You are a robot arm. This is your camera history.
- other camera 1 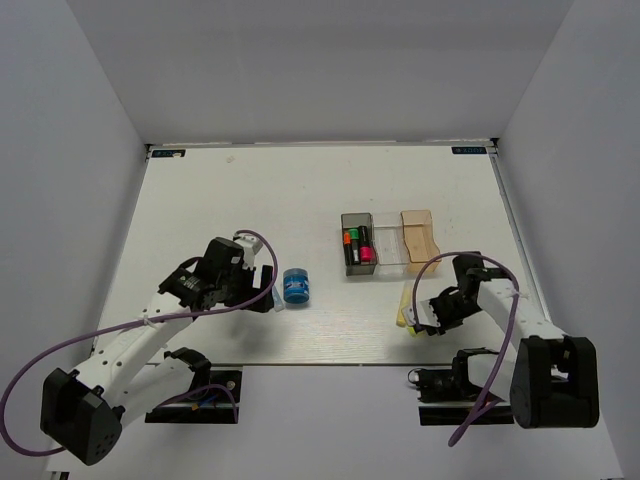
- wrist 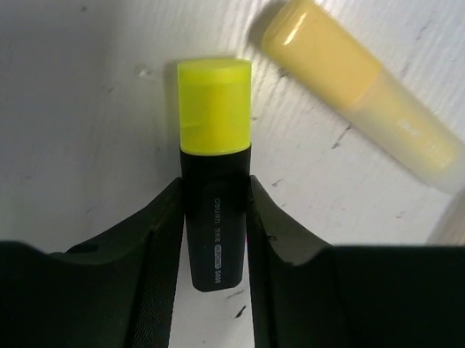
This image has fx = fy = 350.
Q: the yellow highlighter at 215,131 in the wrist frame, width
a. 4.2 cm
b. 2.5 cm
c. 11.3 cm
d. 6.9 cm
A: b
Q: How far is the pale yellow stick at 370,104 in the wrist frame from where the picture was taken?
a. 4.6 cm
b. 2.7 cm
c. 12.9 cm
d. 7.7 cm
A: c
